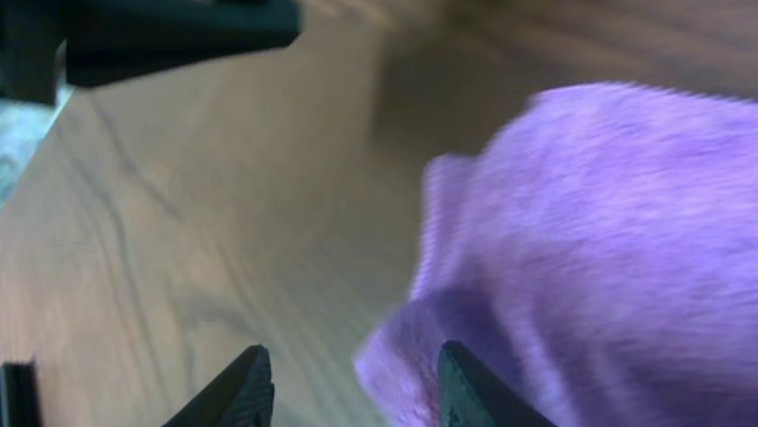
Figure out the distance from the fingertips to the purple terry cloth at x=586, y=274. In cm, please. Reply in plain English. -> Straight-line range from the fingertips to the purple terry cloth at x=586, y=274: 6.7cm.
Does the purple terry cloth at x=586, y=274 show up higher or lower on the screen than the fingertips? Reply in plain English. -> The purple terry cloth at x=586, y=274 is higher in the photo.
